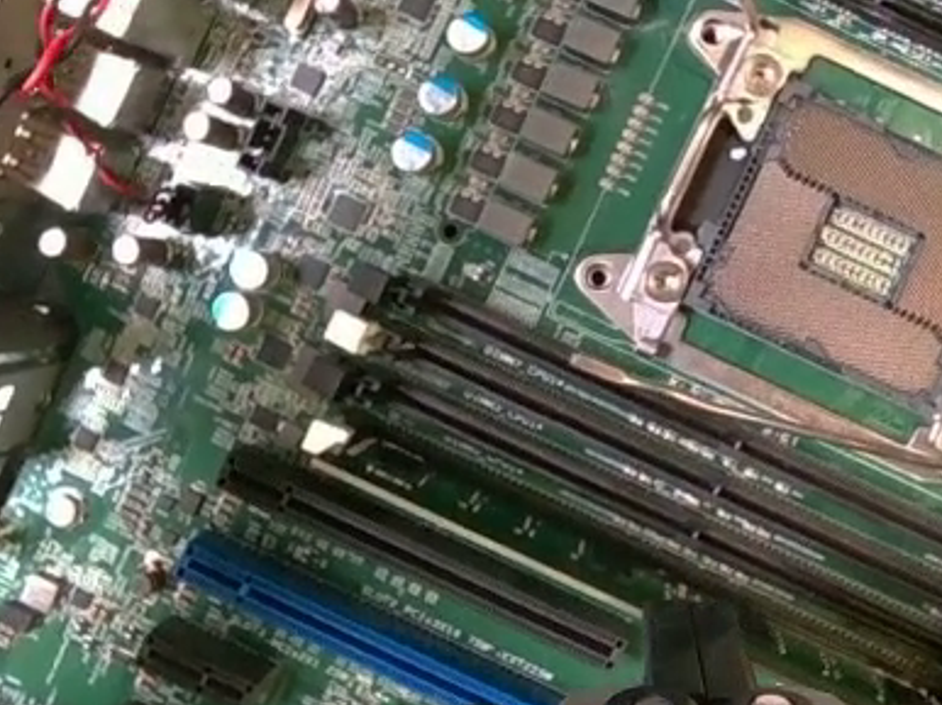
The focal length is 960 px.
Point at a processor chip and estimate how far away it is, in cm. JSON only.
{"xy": [860, 252], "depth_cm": 20.1}
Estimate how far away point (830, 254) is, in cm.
20.1
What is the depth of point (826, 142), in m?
0.199
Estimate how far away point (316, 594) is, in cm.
19.8
